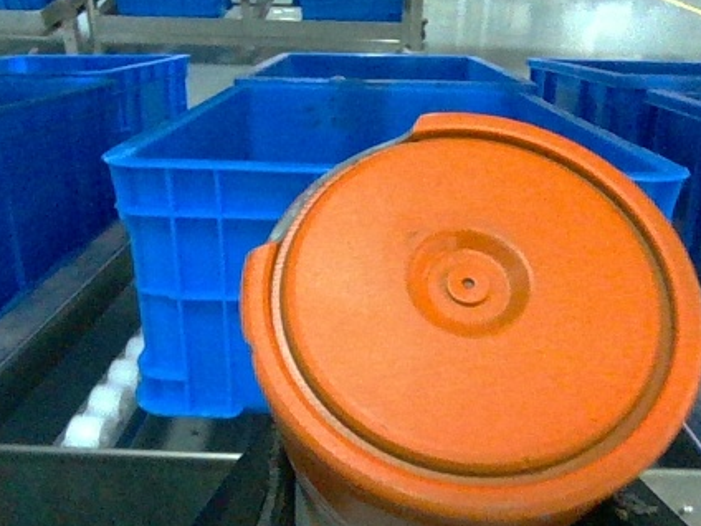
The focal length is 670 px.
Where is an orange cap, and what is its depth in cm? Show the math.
Pixel: (473, 316)
Endpoints: (367, 155), (583, 509)
Size in pixels = √((583 - 367)² + (509 - 155)²) = 415 px
True size ≈ 4.1 cm
Depth = focal length · true size / size in pixels = 670 · 4.1 / 415 = 6.6 cm
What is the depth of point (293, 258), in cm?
6.7
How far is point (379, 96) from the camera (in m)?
0.750
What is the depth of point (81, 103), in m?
0.688
